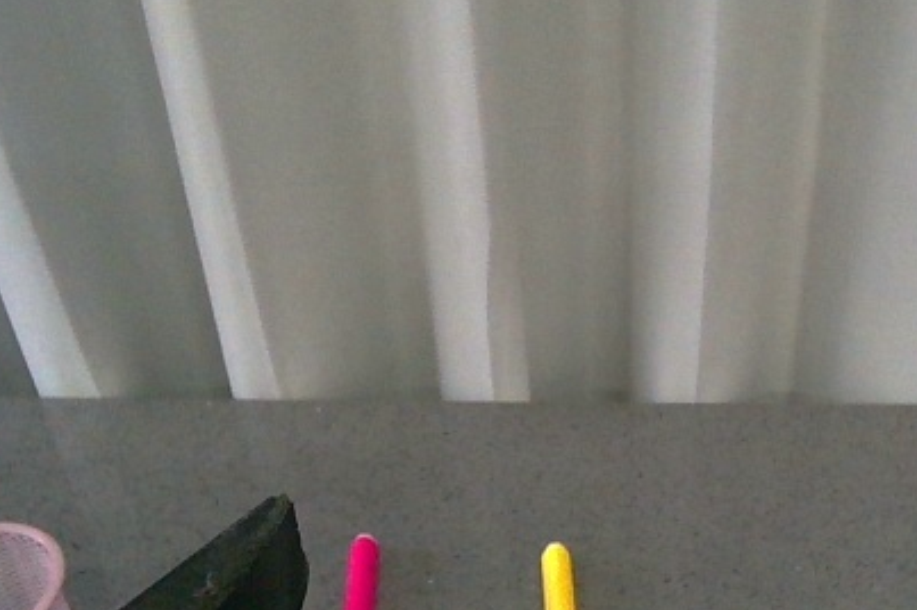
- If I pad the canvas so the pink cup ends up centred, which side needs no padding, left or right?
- right
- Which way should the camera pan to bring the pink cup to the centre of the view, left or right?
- left
